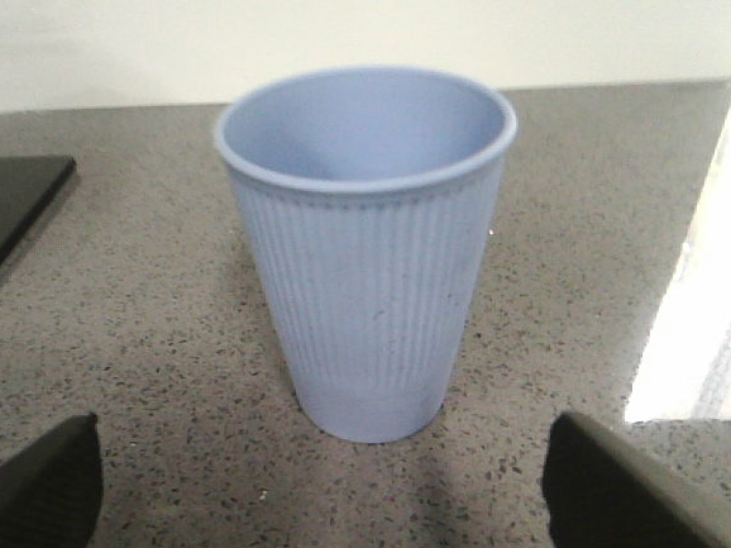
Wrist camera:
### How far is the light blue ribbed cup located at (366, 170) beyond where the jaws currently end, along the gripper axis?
about 11.6 centimetres

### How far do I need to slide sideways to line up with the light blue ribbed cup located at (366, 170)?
right: 1.1 centimetres

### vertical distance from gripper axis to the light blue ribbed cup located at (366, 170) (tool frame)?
up: 3.4 centimetres

